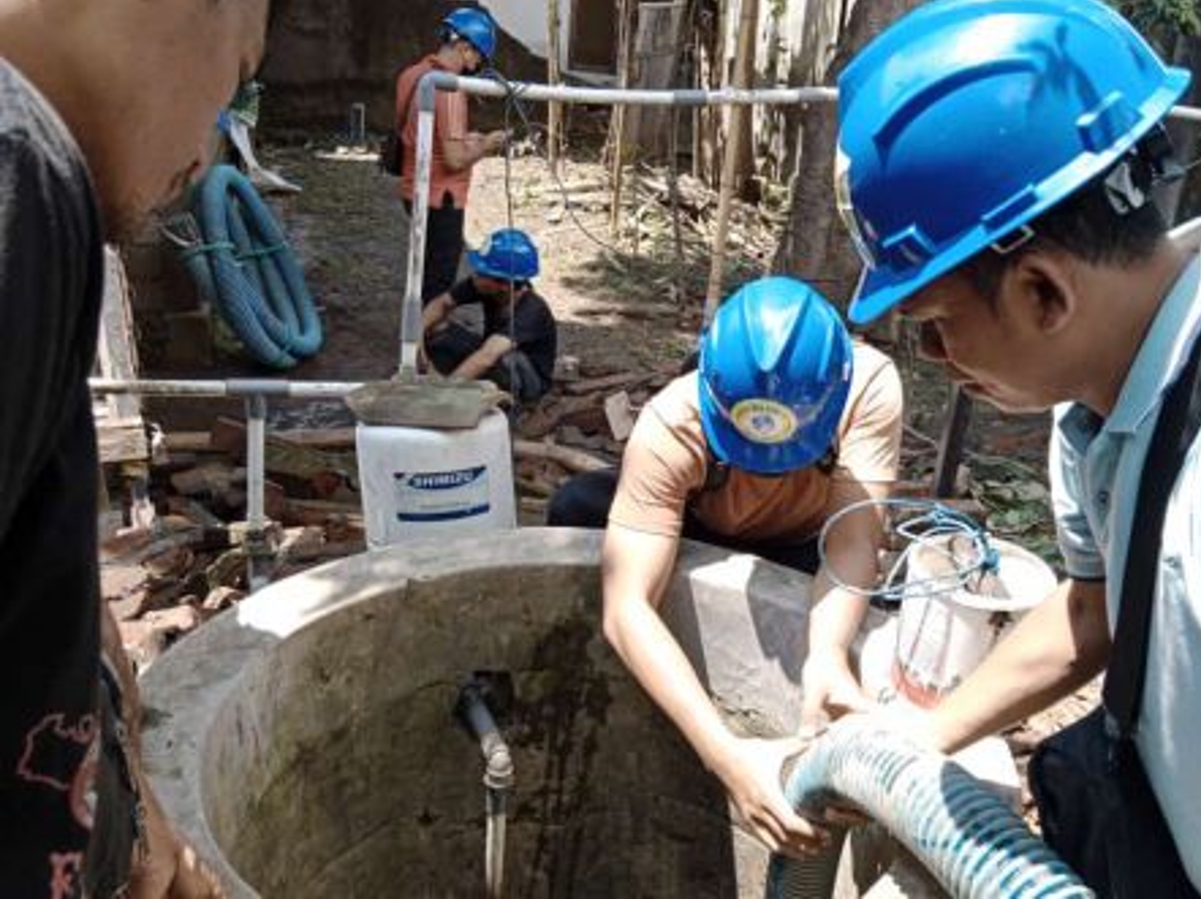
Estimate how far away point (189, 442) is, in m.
5.254
